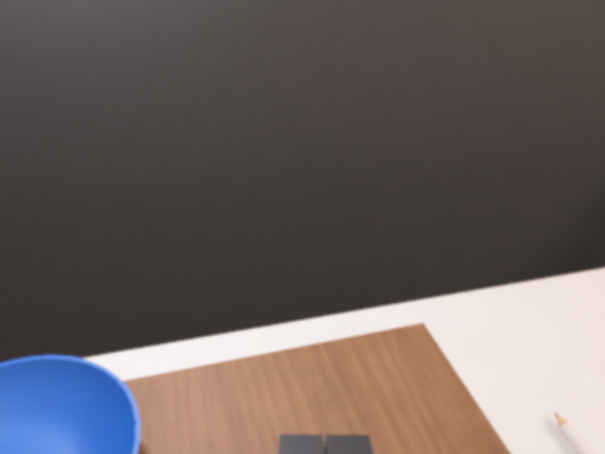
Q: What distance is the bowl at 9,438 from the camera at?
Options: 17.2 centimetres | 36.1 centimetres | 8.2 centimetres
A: 36.1 centimetres
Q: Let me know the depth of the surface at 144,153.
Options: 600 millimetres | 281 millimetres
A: 600 millimetres
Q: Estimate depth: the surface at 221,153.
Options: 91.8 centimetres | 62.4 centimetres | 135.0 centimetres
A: 62.4 centimetres
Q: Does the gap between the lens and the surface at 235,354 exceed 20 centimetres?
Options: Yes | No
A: Yes
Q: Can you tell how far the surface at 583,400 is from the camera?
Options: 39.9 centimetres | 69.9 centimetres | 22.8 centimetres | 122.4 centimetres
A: 39.9 centimetres
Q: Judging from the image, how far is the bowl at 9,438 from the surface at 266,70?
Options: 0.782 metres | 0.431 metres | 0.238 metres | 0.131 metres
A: 0.431 metres
